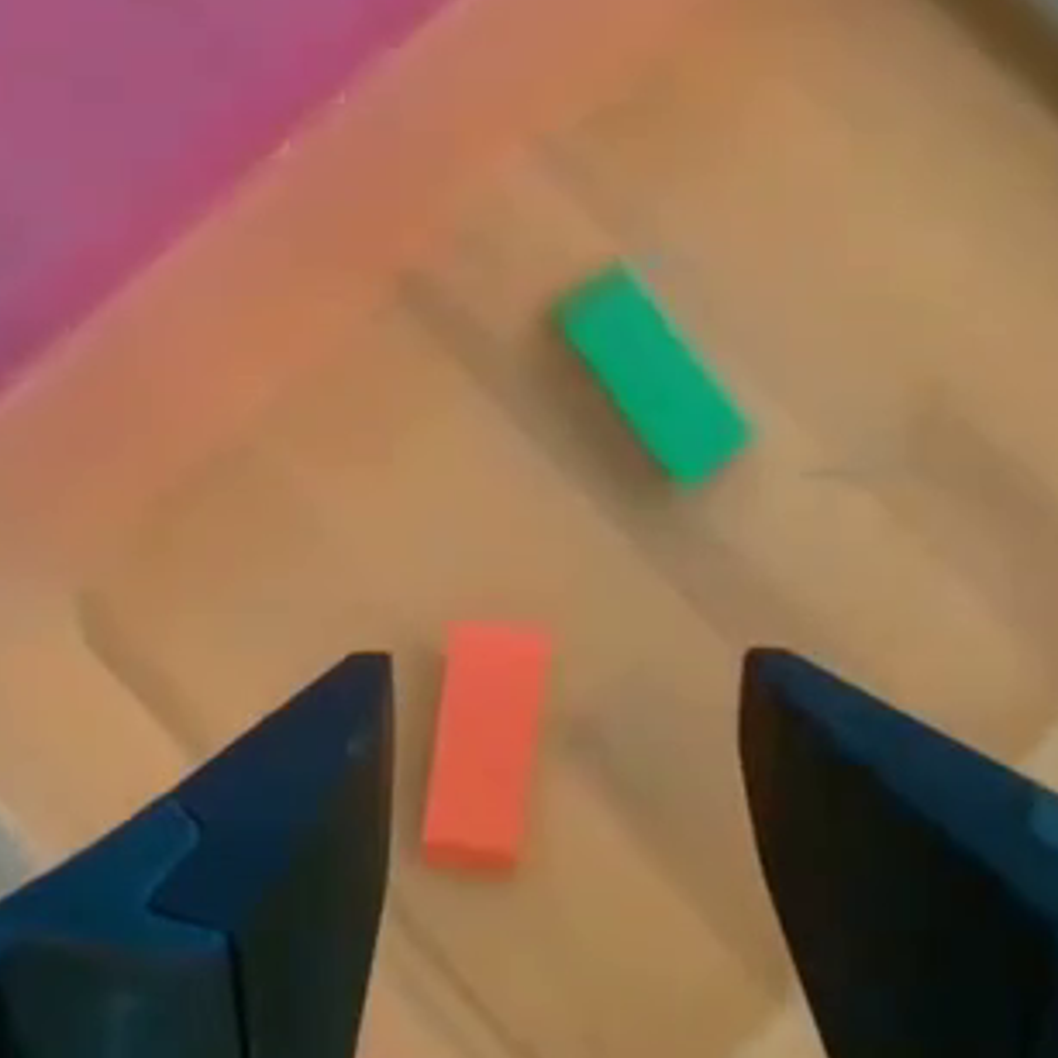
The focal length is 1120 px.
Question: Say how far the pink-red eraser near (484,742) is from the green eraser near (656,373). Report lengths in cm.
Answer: 8.5 centimeters.

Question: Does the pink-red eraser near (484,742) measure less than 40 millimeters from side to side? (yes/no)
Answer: Yes.

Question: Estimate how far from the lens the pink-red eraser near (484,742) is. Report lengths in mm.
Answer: 227 millimeters.

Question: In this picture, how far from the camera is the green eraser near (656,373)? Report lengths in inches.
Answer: 9.3 inches.

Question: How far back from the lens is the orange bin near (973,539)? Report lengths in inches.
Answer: 9.4 inches.

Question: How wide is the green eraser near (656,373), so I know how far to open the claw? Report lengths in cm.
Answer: 2.1 centimeters.

